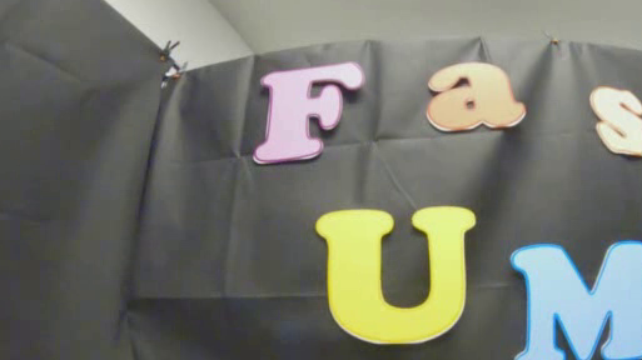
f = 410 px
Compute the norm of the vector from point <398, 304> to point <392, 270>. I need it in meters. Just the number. 0.087
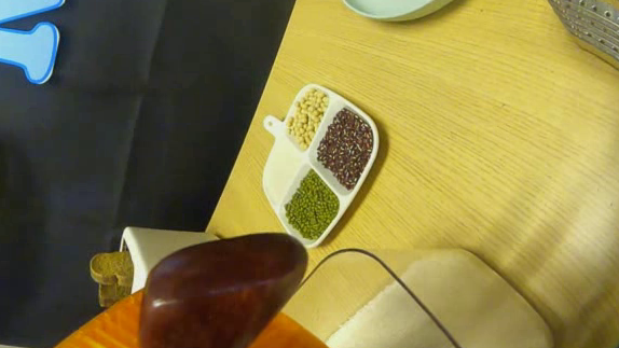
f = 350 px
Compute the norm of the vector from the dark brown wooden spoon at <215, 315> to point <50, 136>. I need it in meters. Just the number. 0.597
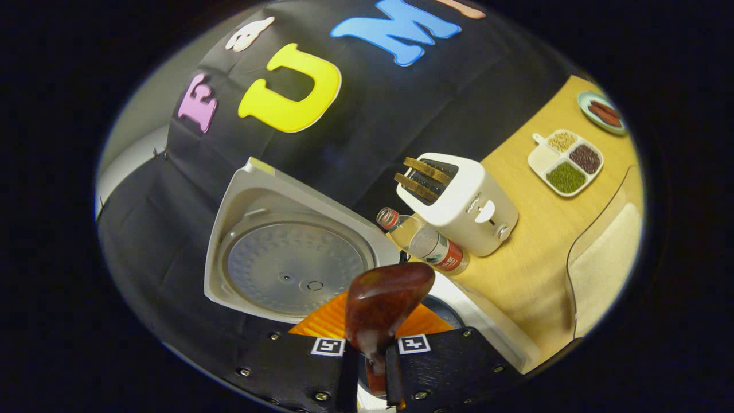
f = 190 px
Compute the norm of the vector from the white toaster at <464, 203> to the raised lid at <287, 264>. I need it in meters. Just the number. 0.226
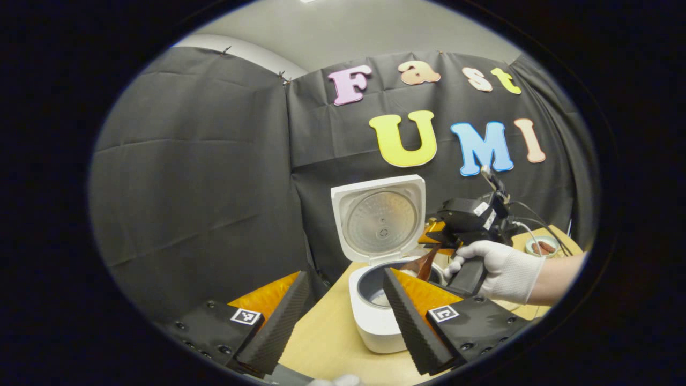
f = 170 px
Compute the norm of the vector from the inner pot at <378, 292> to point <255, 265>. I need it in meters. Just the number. 0.568
